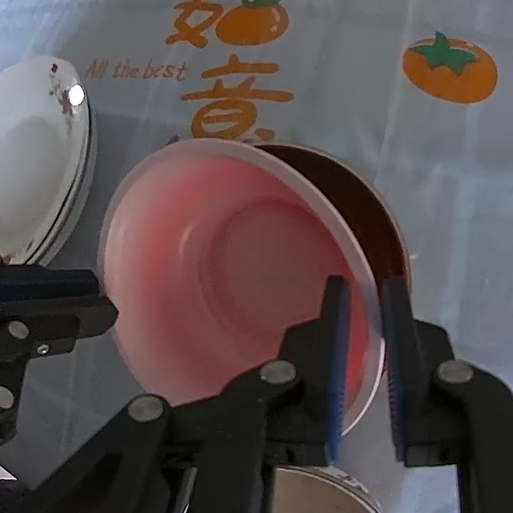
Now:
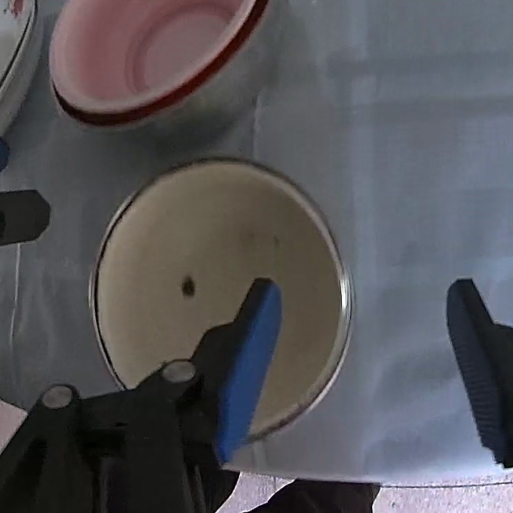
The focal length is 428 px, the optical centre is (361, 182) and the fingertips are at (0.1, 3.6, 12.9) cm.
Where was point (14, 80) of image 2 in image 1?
[69, 213]
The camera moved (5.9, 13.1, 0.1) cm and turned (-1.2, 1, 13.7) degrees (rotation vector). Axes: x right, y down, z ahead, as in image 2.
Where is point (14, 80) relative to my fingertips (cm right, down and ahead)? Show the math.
In image 1: (69, 213)
Lens distortion: too large to triangulate
Estimated depth ≈ 20.8 cm
Right of the camera ≈ -23.0 cm
Down from the camera ≈ -6.8 cm
Offset = (right, down, depth) − fingertips = (-23.0, -6.8, 20.8) − (0.1, 3.6, 12.9) = (-23.1, -10.4, 7.9) cm
Would the fingertips close on that exact spot? no
